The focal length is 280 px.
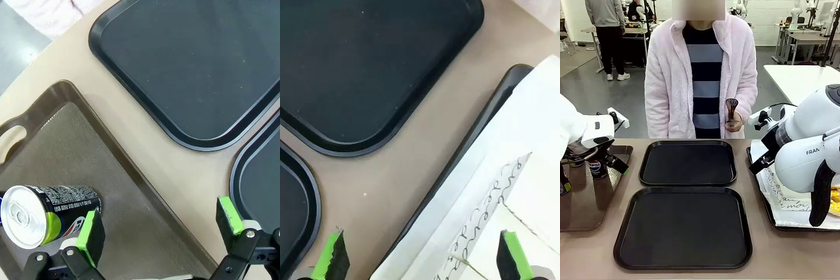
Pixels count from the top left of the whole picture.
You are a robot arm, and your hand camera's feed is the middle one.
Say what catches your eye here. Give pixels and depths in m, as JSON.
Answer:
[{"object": "white paper box", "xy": [476, 231], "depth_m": 0.203}, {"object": "paper-lined tray", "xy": [476, 134], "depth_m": 0.260}]

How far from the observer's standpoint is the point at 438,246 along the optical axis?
8.58 inches

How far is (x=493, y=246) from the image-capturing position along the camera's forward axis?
191 millimetres

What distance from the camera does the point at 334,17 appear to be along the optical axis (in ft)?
0.920

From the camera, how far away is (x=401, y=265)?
20.3cm

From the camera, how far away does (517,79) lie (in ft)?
0.926

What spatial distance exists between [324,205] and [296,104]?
0.101 meters

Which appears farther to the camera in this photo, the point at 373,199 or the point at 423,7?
the point at 423,7

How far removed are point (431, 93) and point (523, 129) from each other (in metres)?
0.100

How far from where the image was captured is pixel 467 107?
0.910ft

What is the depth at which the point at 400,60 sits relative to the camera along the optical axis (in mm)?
276

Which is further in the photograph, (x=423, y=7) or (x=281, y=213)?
(x=423, y=7)

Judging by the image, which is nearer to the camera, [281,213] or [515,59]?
[281,213]

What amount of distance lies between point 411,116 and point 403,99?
1.9 cm

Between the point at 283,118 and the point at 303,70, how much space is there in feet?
0.177

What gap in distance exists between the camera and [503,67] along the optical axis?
296 mm

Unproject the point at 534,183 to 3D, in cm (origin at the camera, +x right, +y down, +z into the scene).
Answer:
(9.6, 3.5, 21.8)

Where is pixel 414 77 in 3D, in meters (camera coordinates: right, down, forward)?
(-0.006, -0.063, 0.273)
